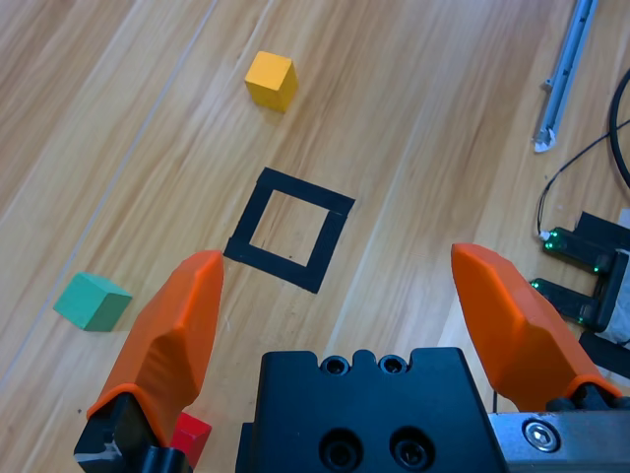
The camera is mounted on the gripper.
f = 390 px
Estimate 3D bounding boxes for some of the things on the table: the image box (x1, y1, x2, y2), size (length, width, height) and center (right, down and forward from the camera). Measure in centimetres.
green cube: [53, 272, 132, 331], [4.6, 4.5, 4.1], [-20.8, 6.3, 37.0] cm
yellow cube: [245, 51, 298, 112], [4.3, 4.3, 4.2], [-4.3, -15.9, 41.1] cm

